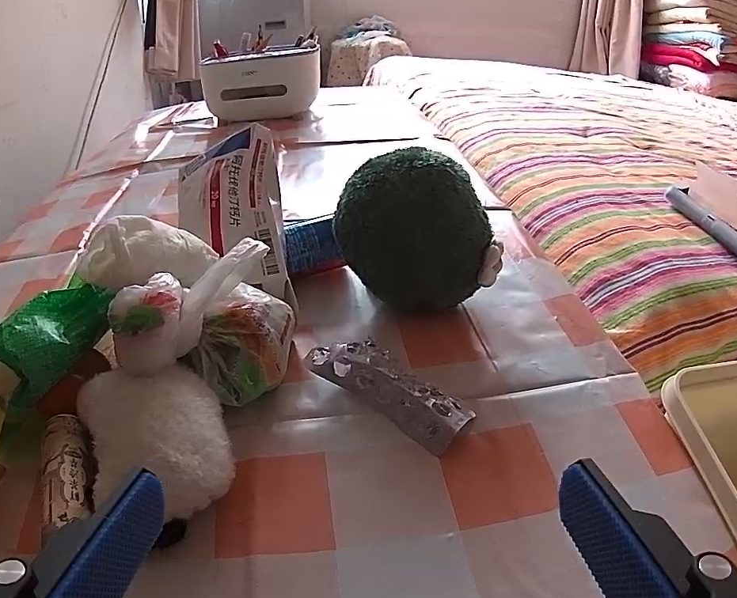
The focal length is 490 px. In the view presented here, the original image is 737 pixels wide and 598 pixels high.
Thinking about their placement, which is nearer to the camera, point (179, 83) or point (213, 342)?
point (213, 342)

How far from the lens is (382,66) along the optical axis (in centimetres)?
137.7

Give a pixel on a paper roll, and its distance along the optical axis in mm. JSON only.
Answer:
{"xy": [65, 480], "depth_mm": 187}

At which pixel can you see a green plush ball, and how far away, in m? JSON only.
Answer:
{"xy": [413, 231], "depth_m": 0.296}

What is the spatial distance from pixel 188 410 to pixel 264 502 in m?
0.057

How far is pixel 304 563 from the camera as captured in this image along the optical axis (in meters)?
0.188

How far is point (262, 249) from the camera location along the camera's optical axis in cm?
24.6

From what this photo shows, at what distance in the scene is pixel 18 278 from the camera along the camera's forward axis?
1.293ft

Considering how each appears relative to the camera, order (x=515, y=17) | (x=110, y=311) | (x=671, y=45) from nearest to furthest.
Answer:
(x=110, y=311) < (x=671, y=45) < (x=515, y=17)

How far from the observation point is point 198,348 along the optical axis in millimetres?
242

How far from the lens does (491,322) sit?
328mm

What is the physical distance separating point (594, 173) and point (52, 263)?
25.00 inches

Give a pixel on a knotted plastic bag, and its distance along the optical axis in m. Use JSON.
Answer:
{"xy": [235, 346], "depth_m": 0.243}

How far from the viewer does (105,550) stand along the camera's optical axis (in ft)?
0.248

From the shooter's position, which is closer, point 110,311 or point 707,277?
point 110,311

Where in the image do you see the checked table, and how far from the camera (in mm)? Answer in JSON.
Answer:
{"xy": [362, 583], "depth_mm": 180}

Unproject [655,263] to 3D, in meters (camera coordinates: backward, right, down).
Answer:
(-0.387, 0.260, -0.035)

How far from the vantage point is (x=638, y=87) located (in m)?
1.317

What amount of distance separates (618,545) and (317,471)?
0.174 m

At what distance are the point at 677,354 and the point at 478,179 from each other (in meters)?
0.305

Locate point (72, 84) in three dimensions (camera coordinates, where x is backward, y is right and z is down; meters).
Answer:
(-0.906, -0.687, -0.516)

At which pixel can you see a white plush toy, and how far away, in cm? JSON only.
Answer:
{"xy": [160, 440], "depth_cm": 18.8}

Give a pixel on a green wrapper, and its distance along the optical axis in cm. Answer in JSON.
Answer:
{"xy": [45, 338], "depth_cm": 21.7}
